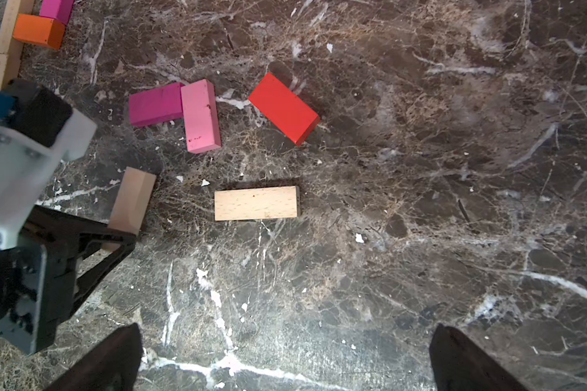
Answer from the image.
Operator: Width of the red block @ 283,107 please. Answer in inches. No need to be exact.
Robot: Approx. 1 inch
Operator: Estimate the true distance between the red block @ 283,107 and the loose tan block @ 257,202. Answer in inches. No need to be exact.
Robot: Approx. 3 inches
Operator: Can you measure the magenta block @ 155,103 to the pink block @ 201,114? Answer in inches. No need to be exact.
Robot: Approx. 2 inches
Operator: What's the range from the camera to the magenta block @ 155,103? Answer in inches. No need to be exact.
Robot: Approx. 12 inches
